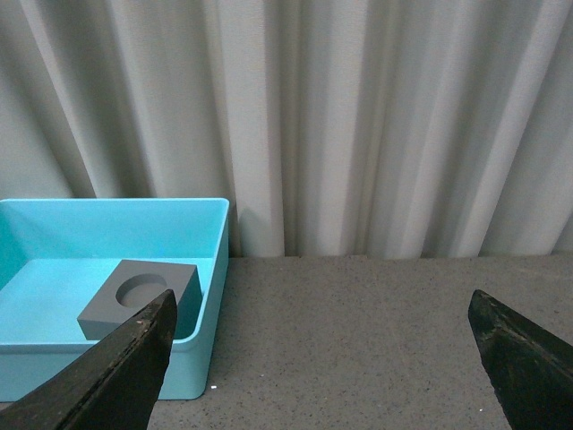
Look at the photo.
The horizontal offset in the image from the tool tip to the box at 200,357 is 8.9 cm left.
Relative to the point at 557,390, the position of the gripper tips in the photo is higher.
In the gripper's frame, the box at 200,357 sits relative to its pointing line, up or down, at 20.8 cm down.
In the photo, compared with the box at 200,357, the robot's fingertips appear higher.
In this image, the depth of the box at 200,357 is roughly 33.2 cm.
